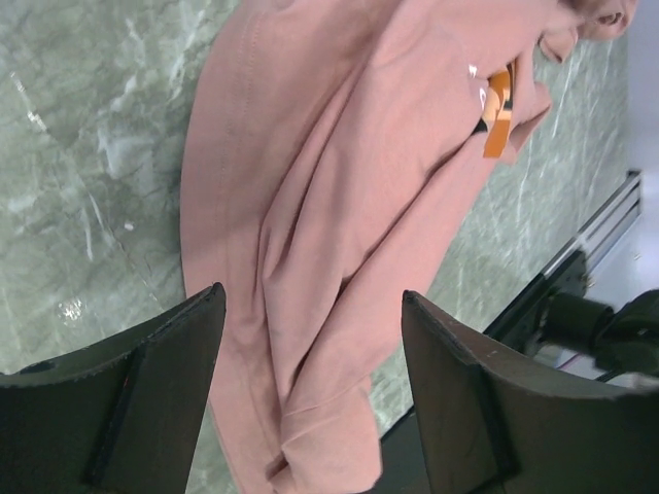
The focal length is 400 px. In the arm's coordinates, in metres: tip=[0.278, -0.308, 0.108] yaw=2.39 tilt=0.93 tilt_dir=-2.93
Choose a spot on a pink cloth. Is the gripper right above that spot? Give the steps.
Pink cloth: pixel (337, 170)
Going straight down, the gripper lands at: (216, 258)
Error right in the image: about 0.062 m
Error up in the image: about 0.049 m
Image right, in the arm's axes = (cos(yaw), sin(yaw)) = (cos(2.39), sin(2.39)) = (-0.731, 0.683)
Image up, in the arm's axes = (-sin(yaw), cos(yaw)) = (-0.683, -0.731)
Move = error right * image right + error up * image up = 0.062 * (-0.731, 0.683) + 0.049 * (-0.683, -0.731) = (-0.079, 0.007) m
Goal = tip + move = (0.278, -0.308) + (-0.079, 0.007) = (0.199, -0.301) m
Length of the move = sqrt((-0.079)^2 + 0.007^2) = 0.079 m
Lined up (within 0.02 m)? 0.079 >= 0.02, so no
